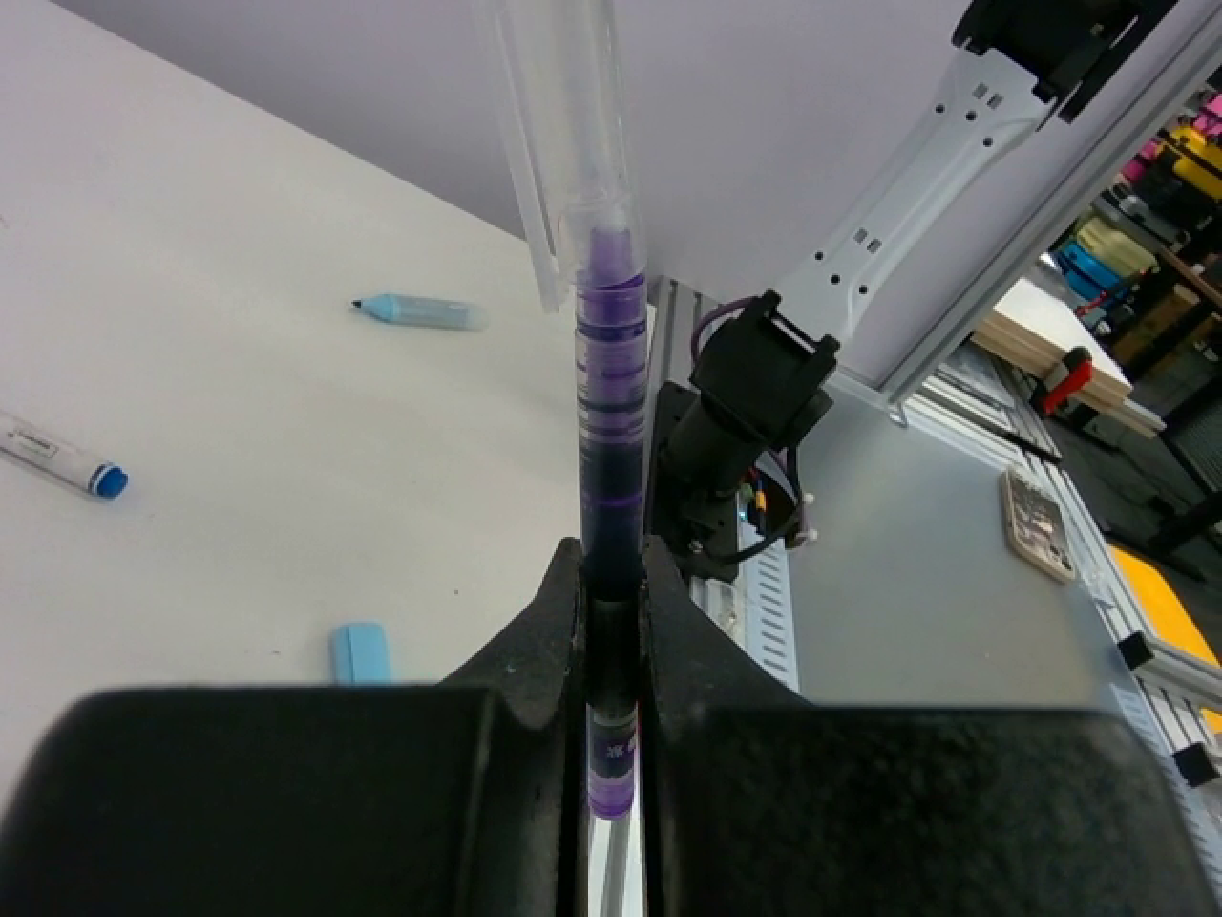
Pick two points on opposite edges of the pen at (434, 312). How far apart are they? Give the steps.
Real size: about 10.6 cm
Edges: (351, 304), (488, 318)
Size in pixels = sqrt((488 - 351)^2 + (318 - 304)^2) = 138 px
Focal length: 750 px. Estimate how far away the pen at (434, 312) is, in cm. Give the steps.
Distance = focal length * real size / size in pixels = 750 * 10.6 / 138 = 57.6 cm
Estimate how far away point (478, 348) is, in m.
0.565
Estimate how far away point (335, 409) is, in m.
0.456
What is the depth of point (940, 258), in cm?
76.7
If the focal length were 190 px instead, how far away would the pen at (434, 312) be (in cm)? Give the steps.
Distance = focal length * real size / size in pixels = 190 * 10.6 / 138 = 14.6 cm
